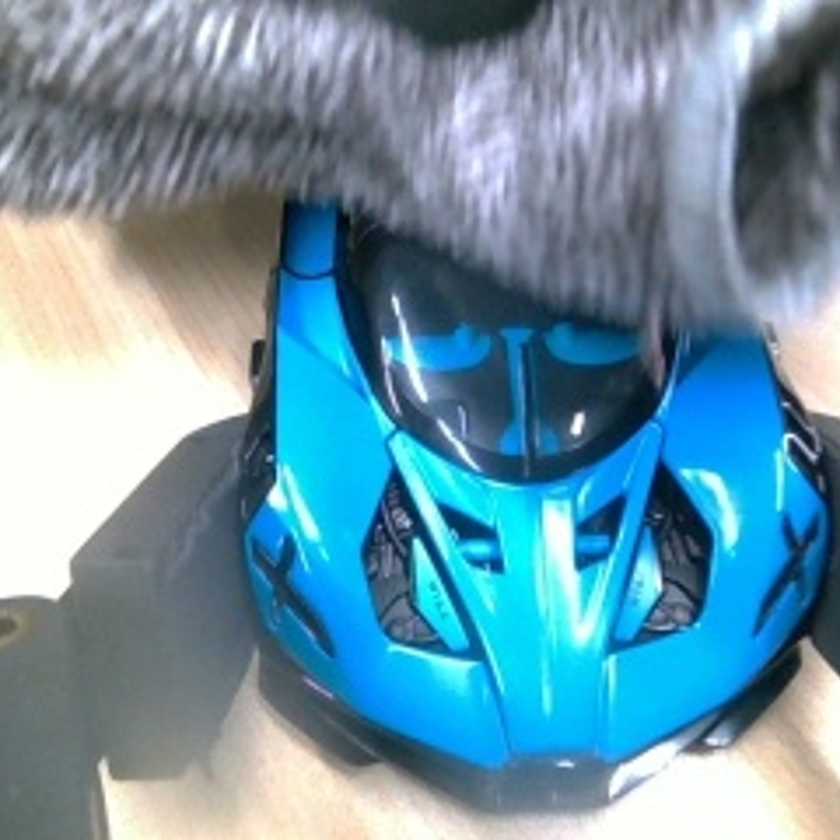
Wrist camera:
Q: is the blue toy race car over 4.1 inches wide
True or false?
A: False
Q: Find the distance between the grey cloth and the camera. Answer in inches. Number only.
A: 2.5
